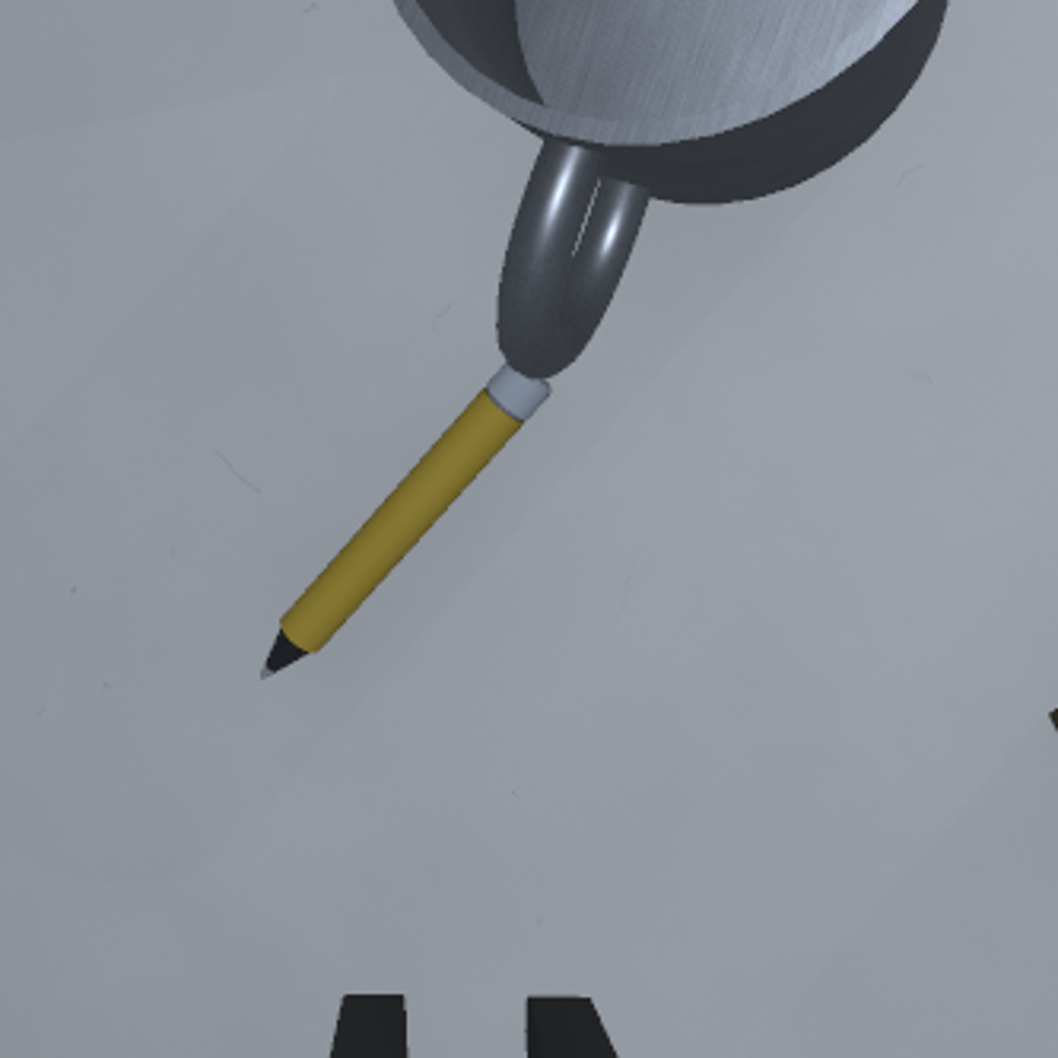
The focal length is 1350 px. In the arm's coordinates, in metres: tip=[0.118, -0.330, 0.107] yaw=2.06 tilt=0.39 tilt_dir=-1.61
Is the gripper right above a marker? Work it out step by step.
Marker: pixel (408, 516)
Going straight down, the gripper lands at: (660, 672)
Gap right in the image ≈ -0.051 m
Gap up in the image ≈ 0.032 m
Image right, in the arm's axes = (cos(yaw), sin(yaw)) = (cos(2.06), sin(2.06)) = (-0.470, 0.883)
Image up, in the arm's axes = (-sin(yaw), cos(yaw)) = (-0.883, -0.470)
Move = gap right * image right + gap up * image up = -0.051 * (-0.470, 0.883) + 0.032 * (-0.883, -0.470) = (-0.004, -0.060) m
Goal = tip + move = (0.118, -0.330) + (-0.004, -0.060) = (0.114, -0.390) m
Distance to move = sqrt((-0.004)^2 + (-0.060)^2) = 0.060 m
Lined up (within 0.02 m)? 0.060 >= 0.02, so no
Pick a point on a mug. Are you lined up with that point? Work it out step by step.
Mug: pixel (662, 46)
Going straight down, the gripper lands at: (660, 672)
Gap right in the image ≈ -0.003 m
Gap up in the image ≈ 0.124 m
Image right, in the arm's axes = (cos(yaw), sin(yaw)) = (cos(2.06), sin(2.06)) = (-0.470, 0.883)
Image up, in the arm's axes = (-sin(yaw), cos(yaw)) = (-0.883, -0.470)
Move = gap right * image right + gap up * image up = -0.003 * (-0.470, 0.883) + 0.124 * (-0.883, -0.470) = (-0.108, -0.061) m
Goal = tip + move = (0.118, -0.330) + (-0.108, -0.061) = (0.010, -0.391) m
Distance to move = sqrt((-0.108)^2 + (-0.061)^2) = 0.124 m
Lined up (within 0.02 m)? 0.124 >= 0.02, so no
